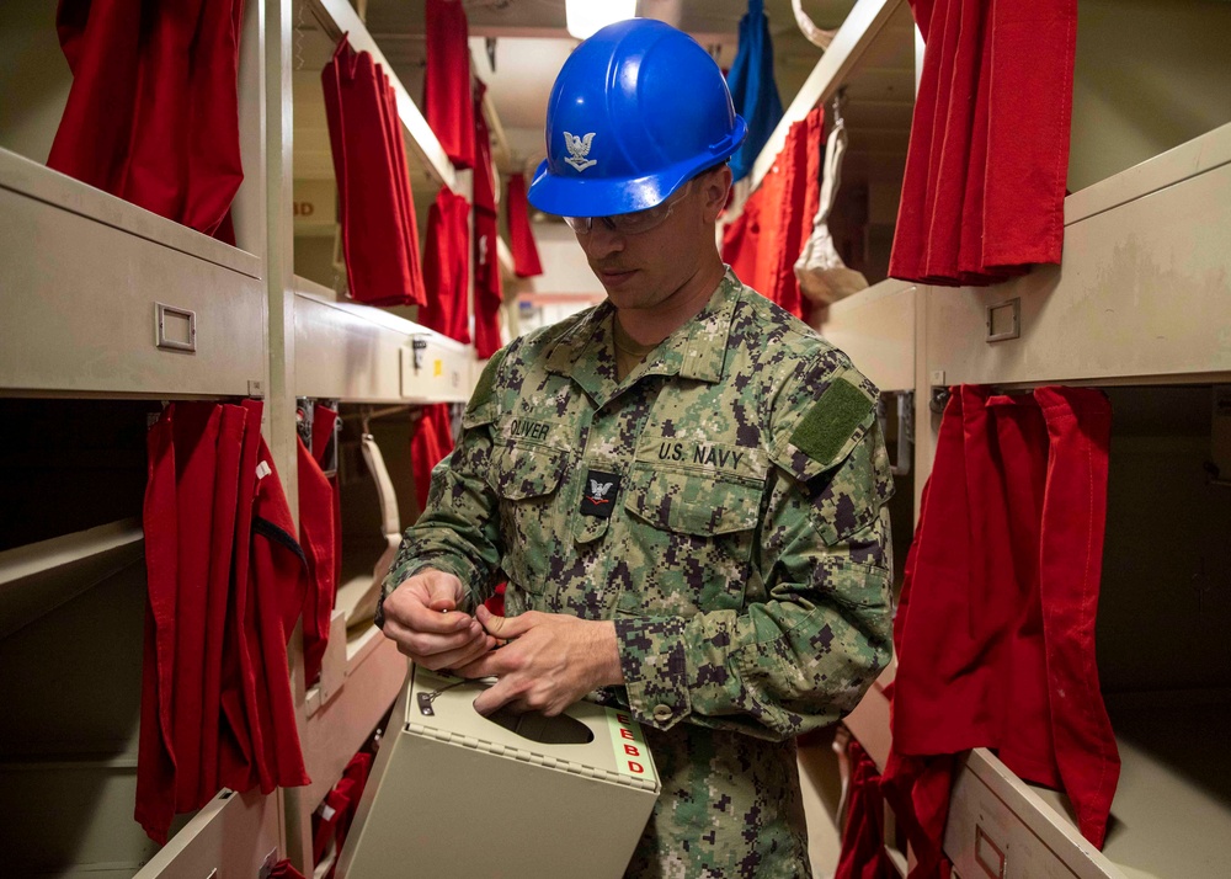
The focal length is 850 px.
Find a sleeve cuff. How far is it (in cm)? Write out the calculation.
Position in the image: (655, 669)
Endpoints: (645, 617), (665, 729)
Size in pixels = sqrt((665 - 645)^2 + (729 - 617)^2) = 114 px
Real size ≈ 11.7 cm
Distance from the camera = focal length * real size / size in pixels = 850 * 11.7 / 114 = 87.2 cm
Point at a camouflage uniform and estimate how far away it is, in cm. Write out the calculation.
Position in the image: (686, 548)
Endpoints: (597, 307), (809, 873)
Size in pixels = sqrt((809 - 597)^2 + (873 - 307)^2) = 604 px
Real size ≈ 67.8 cm
Distance from the camera = focal length * real size / size in pixels = 850 * 67.8 / 604 = 95.4 cm
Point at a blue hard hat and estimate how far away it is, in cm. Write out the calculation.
Position in the image: (633, 122)
Endpoints: (539, 208), (707, 53)
Size in pixels = sqrt((707 - 539)^2 + (208 - 53)^2) = 229 px
Real size ≈ 26.4 cm
Distance from the camera = focal length * real size / size in pixels = 850 * 26.4 / 229 = 98.0 cm
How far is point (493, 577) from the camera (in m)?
1.13
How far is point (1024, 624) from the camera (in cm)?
114.9
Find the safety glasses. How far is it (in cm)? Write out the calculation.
Position in the image: (632, 218)
Endpoints: (574, 230), (687, 195)
Size in pixels = sqrt((687 - 574)^2 + (230 - 195)^2) = 118 px
Real size ≈ 13.6 cm
Distance from the camera = focal length * real size / size in pixels = 850 * 13.6 / 118 = 98.0 cm
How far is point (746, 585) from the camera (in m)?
0.97
